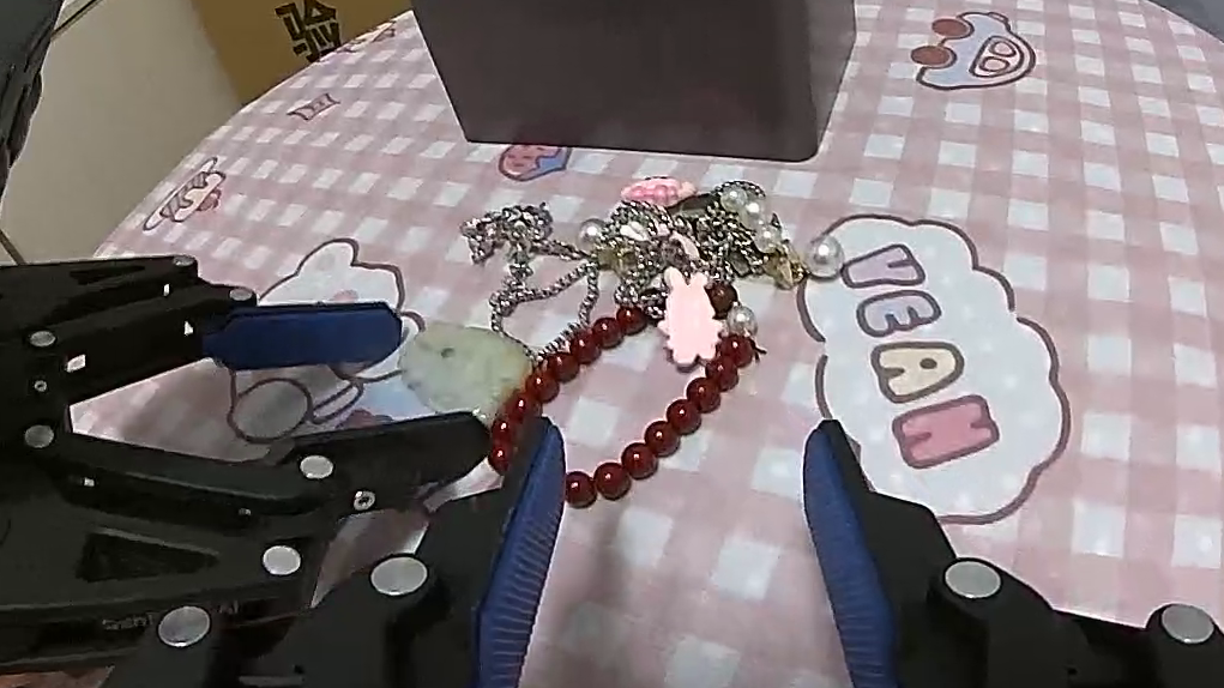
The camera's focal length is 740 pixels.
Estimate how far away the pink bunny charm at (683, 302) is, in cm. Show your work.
Physical size ≈ 2.5 cm
Opposite edges: (674, 270), (700, 362)
Size in pixels = √((700 - 674)² + (362 - 270)²) = 96 px
Depth = focal length · physical size / size in pixels = 740 · 2.5 / 96 = 19.3 cm
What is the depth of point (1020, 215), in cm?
20.0
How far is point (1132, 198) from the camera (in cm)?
19.6
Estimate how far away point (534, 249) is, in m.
0.23
